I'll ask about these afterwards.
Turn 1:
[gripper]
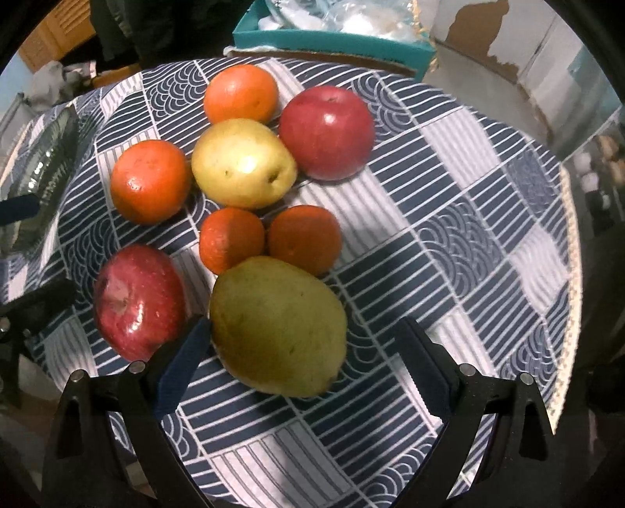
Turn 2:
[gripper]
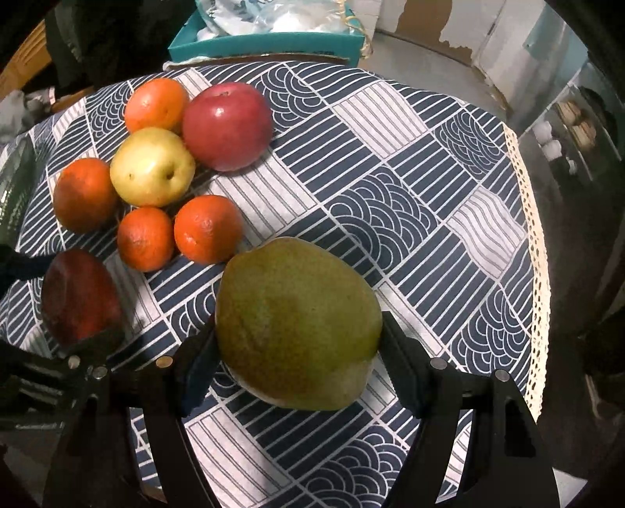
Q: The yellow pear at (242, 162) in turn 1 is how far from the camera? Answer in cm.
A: 12.4
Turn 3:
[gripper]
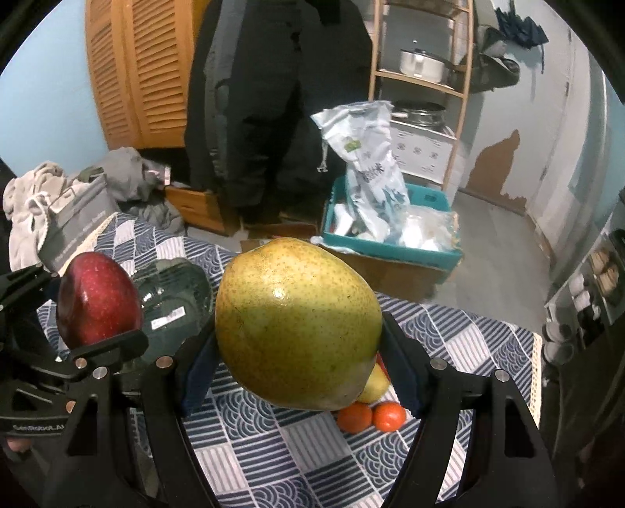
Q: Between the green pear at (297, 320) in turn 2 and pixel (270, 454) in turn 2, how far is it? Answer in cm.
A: 11.8
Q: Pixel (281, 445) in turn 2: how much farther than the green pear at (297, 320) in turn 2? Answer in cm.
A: 4.5
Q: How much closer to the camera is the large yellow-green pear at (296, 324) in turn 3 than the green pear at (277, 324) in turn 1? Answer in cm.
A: 2.6
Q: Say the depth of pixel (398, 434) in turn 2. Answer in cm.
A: 12.5
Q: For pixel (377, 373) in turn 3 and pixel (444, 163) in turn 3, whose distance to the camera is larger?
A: pixel (444, 163) in turn 3
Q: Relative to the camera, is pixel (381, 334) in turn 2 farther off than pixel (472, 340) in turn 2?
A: No.
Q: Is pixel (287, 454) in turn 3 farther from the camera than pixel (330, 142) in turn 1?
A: Yes.
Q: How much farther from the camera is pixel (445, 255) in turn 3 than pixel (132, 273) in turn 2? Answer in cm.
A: 33.4
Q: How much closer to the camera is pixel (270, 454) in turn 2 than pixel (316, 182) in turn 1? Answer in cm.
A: 6.9
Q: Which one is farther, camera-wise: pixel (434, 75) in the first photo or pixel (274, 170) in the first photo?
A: pixel (434, 75) in the first photo
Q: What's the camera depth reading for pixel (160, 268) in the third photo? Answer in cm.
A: 44.5
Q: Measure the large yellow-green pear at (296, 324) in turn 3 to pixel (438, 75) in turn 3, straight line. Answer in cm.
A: 82.3
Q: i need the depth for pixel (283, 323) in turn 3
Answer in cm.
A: 7.4
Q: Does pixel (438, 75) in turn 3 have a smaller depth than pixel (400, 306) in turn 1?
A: No.
